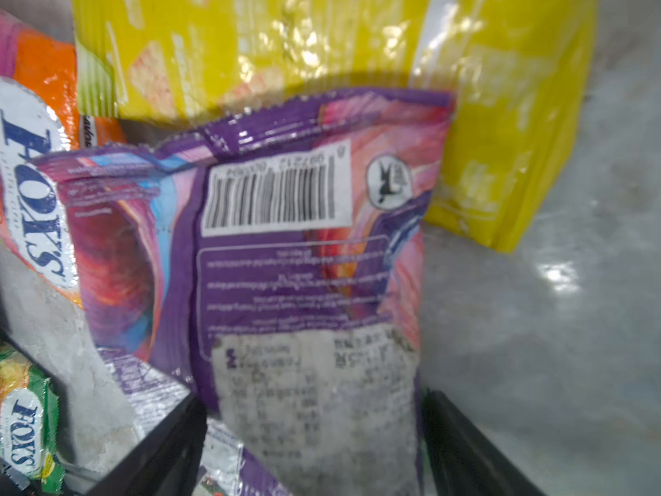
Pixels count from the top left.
Question: Shove the green packet seen at 4,400 toward the yellow packet seen at 180,63: does it go left or right in this picture? Answer in JSON.
Answer: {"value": "right"}

Question: Suppose a sound pulse were emitted from the camera. Which would it hit later, the green packet seen at 4,400 or the yellow packet seen at 180,63? Answer in JSON.
Answer: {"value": "the green packet"}

Question: If the yellow packet seen at 180,63 shifted slightly right in the frame, would the horizontal distance between the yellow packet seen at 180,63 and the green packet seen at 4,400 shrink? Answer in JSON.
Answer: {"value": "no"}

Question: Would the yellow packet seen at 180,63 need a longer hook than the green packet seen at 4,400 to pull it in to the camera? Answer in JSON.
Answer: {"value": "no"}

